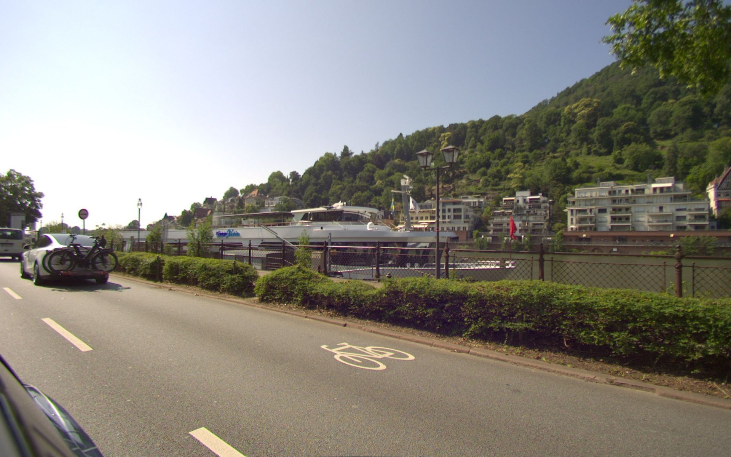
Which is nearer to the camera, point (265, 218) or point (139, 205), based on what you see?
point (139, 205)

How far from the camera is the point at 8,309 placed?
7.69 m

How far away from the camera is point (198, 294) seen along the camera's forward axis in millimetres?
10674

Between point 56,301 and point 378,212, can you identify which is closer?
point 56,301

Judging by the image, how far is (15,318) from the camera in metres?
6.79

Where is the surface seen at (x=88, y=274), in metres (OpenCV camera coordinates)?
(-7.73, 1.32, 10.81)

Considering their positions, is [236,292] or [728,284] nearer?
[728,284]

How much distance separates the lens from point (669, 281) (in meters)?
7.43

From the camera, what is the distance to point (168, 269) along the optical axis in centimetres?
1281

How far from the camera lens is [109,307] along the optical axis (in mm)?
8290

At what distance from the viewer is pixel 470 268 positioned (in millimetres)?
24064

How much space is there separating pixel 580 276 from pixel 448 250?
3234mm

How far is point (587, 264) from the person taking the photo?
8.34 metres

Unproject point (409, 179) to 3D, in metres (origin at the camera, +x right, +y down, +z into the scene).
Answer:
(3.60, -3.38, 27.84)

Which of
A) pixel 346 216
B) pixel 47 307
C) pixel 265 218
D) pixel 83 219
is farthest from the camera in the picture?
pixel 265 218

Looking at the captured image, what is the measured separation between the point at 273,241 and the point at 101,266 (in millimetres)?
19549

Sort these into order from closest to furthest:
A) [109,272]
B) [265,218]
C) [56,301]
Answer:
[56,301]
[109,272]
[265,218]

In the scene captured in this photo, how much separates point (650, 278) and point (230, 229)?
3222 centimetres

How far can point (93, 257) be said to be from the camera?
11284 mm

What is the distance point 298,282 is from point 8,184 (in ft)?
324

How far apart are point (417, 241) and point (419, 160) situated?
14.9 m

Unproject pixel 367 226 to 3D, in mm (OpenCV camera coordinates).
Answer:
(595, -65, 28808)

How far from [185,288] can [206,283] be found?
1.24 metres
